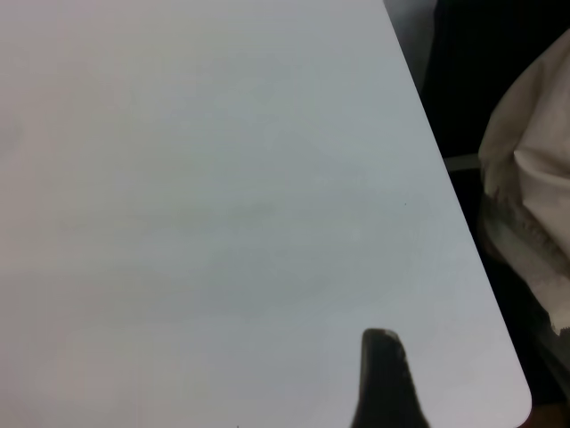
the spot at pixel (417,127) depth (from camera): 60cm
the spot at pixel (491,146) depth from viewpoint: 77cm
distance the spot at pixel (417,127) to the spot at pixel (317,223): 17cm
